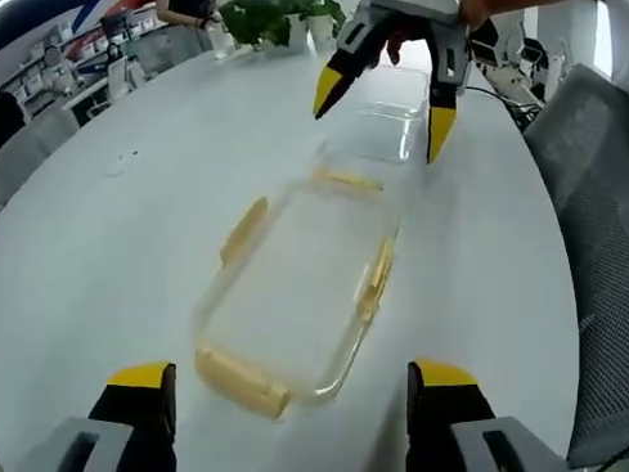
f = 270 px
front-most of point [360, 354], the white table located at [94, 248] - Point [360, 354]
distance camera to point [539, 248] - 7.1 inches
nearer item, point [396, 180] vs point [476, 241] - Point [476, 241]
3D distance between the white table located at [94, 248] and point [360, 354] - 12.4 inches
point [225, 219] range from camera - 9.7 inches
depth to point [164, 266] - 8.7 inches
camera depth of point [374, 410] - 5.3 inches
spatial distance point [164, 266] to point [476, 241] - 10.7 inches
